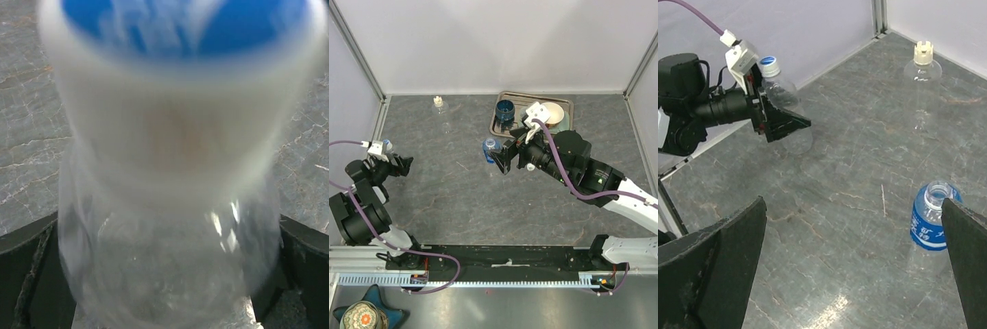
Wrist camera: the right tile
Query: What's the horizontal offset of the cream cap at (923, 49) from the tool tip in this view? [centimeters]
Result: Probably 12 cm to the right.
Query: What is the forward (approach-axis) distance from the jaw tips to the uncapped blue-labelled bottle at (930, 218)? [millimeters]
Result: 99 mm in the pointing direction.
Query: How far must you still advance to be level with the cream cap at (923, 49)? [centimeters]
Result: 40 cm more.
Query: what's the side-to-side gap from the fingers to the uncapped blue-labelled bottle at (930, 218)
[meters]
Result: 0.09 m to the right, approximately.
